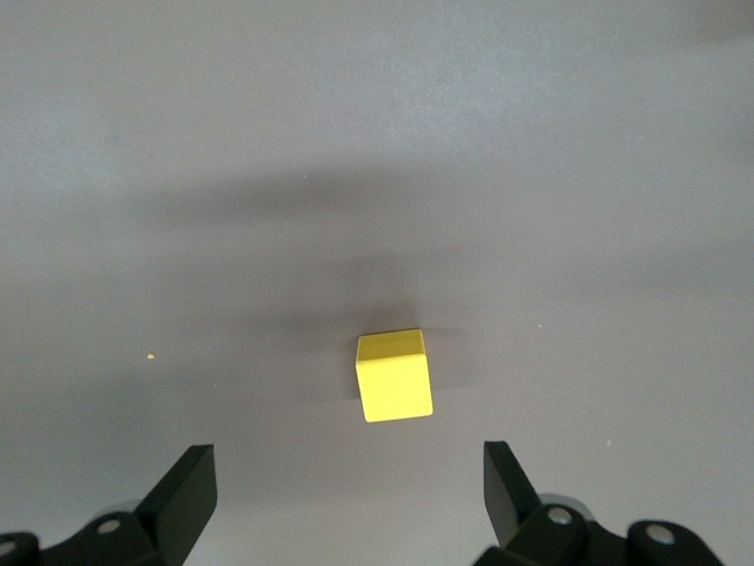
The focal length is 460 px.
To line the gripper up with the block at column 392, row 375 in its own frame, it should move 0.8 inches to the right and 0.8 inches down.
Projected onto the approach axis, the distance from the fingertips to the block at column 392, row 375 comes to 6.0 inches.
